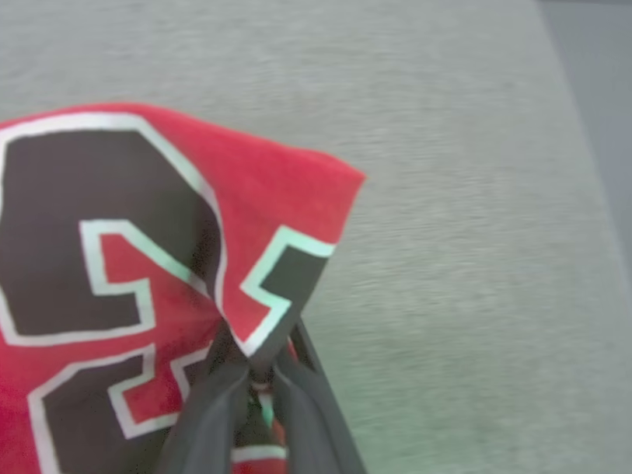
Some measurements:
d_depth(the point at (508, 179), the point at (407, 310)): 3 cm.
the point at (359, 328) range from camera: 15 cm.
the point at (107, 16) vs the point at (389, 472) farther: The point at (107, 16).
the point at (469, 460) depth (from camera): 15 cm.
the point at (407, 310) / the point at (469, 460) distance: 6 cm.
the point at (476, 414) z distance from camera: 15 cm.
